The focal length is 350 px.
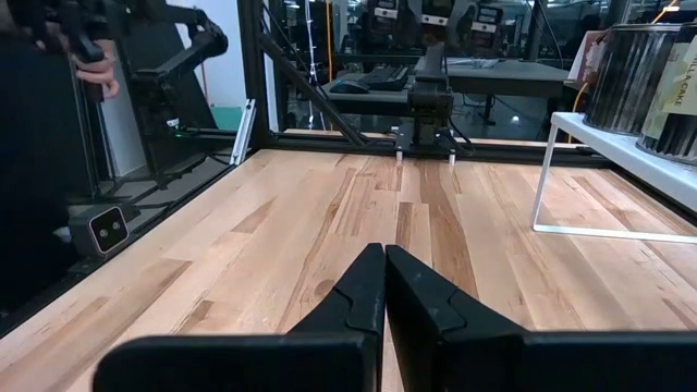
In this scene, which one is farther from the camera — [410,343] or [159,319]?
[159,319]

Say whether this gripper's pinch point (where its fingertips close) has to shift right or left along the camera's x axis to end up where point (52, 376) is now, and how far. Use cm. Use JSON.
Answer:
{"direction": "left", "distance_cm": 23.5}

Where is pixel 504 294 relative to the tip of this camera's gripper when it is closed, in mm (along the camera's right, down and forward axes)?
(139, 78, 245)

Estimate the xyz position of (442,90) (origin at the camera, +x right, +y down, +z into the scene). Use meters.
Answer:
(0.167, -0.206, 0.679)

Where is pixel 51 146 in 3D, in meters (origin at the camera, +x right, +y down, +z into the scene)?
(-0.475, -0.081, 0.547)

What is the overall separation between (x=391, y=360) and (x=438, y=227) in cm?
23.5

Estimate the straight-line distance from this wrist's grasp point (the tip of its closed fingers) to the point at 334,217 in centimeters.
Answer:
39.5

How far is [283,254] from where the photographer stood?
41.4 cm

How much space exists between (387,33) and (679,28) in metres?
0.33

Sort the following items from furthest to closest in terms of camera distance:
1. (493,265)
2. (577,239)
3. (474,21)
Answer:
(474,21) > (577,239) > (493,265)

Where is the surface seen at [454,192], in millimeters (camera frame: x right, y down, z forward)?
(163, -10, 585)

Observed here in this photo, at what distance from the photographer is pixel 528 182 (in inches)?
24.83

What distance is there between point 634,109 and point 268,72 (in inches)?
24.62

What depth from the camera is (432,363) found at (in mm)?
62

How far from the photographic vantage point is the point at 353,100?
34.12 inches

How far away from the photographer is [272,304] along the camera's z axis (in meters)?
0.34

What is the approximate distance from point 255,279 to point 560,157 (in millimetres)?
659

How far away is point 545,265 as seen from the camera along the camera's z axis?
0.40 m

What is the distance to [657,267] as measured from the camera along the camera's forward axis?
1.313 ft

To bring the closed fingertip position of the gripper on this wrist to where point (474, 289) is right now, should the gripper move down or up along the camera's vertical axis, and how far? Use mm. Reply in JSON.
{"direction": "down", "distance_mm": 74}

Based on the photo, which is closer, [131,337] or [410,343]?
[410,343]

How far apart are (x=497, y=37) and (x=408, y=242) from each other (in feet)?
1.03

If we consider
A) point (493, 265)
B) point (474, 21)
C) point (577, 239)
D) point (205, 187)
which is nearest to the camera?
point (493, 265)

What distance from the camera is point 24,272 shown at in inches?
14.77

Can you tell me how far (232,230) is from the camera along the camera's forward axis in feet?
1.52

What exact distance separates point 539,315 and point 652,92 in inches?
8.62

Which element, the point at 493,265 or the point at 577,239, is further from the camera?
the point at 577,239
